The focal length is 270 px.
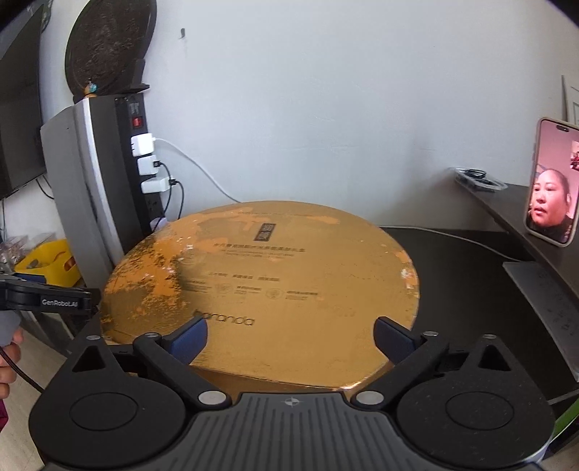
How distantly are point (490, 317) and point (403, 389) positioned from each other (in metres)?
0.372

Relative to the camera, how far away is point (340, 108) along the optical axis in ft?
1.621

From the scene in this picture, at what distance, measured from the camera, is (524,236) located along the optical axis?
0.256m

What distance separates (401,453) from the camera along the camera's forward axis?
0.121ft

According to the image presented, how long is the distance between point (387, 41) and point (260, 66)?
27.5cm

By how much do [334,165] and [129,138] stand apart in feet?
1.542

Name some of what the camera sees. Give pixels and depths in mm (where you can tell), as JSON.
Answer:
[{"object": "round gold box", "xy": [263, 286]}, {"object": "dark desk", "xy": [466, 290], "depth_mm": 375}]

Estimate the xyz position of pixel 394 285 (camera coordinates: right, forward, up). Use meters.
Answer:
(0.099, 0.254, -0.033)

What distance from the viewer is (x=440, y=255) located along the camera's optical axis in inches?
18.66

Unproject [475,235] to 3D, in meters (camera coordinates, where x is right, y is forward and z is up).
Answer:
(0.429, 0.532, 0.042)

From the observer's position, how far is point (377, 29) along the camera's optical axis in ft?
1.270

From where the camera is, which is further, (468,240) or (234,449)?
(468,240)

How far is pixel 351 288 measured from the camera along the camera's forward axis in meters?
0.258

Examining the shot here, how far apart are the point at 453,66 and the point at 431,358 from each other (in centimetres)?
60.6

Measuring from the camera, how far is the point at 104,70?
0.435 meters

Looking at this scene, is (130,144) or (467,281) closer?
(467,281)

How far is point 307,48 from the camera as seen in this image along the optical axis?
0.439 m

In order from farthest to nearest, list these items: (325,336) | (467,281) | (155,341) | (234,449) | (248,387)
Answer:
(467,281) → (325,336) → (248,387) → (155,341) → (234,449)
